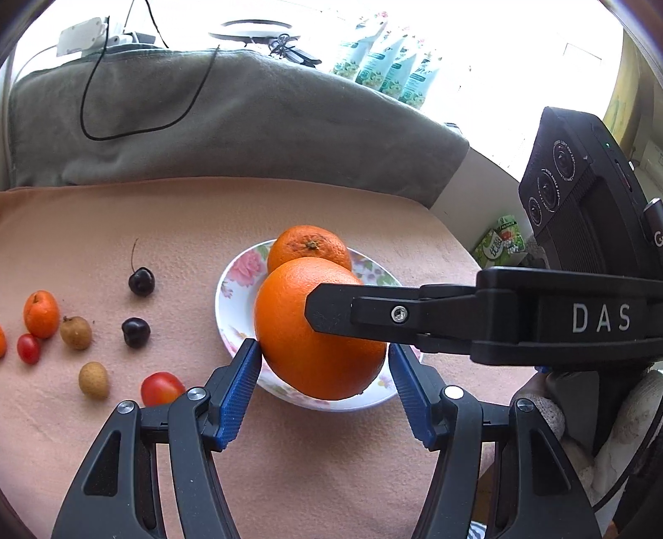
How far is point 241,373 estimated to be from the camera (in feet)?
0.282

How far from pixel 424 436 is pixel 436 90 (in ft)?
5.073

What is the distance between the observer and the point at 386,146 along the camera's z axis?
39.3cm

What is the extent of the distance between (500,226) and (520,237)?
79 mm

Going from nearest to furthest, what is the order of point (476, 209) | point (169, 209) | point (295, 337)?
point (295, 337) < point (169, 209) < point (476, 209)

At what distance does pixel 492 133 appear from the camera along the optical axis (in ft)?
4.479

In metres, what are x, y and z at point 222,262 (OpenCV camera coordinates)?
(-0.110, -0.008, 0.244)

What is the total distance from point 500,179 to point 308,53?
582 millimetres

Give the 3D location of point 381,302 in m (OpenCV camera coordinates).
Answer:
(0.015, 0.010, 0.077)

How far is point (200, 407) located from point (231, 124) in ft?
1.015

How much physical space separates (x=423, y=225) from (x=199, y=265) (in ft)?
1.283

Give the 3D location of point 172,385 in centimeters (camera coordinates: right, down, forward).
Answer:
(-9.8, 7.1, 12.5)

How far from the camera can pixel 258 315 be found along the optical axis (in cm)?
11.4

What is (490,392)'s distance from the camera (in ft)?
0.752

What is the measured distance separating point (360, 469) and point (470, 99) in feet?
5.635

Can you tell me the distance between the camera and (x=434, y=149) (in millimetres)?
426

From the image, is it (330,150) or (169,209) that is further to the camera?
(330,150)

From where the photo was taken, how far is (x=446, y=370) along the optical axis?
0.771ft

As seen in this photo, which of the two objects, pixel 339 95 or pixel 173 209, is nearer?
pixel 173 209

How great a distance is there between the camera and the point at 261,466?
0.126 meters

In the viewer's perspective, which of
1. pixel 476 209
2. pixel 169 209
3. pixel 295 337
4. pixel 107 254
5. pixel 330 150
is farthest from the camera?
pixel 476 209

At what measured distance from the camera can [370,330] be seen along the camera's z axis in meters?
0.079

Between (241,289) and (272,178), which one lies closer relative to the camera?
(241,289)
